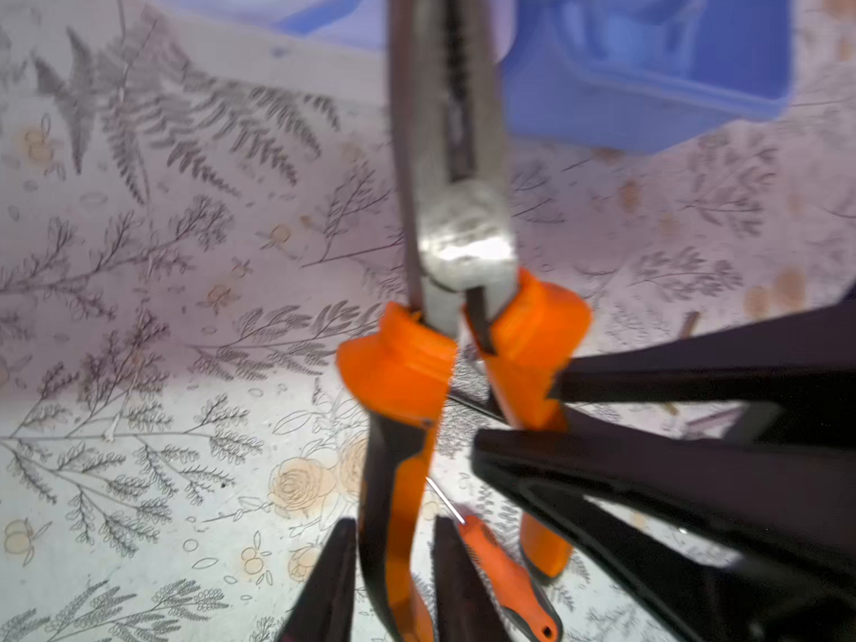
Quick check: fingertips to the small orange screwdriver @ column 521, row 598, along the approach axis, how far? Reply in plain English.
Measured along the approach axis, the fingertips are short of the small orange screwdriver @ column 521, row 598 by 62 mm.
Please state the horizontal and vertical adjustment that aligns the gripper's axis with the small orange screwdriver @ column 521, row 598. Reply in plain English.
The in-plane displacement from the gripper axis to the small orange screwdriver @ column 521, row 598 amounts to 73 mm right and 140 mm down.
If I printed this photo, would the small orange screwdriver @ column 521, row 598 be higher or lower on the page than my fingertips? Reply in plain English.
The small orange screwdriver @ column 521, row 598 is lower in the photo.
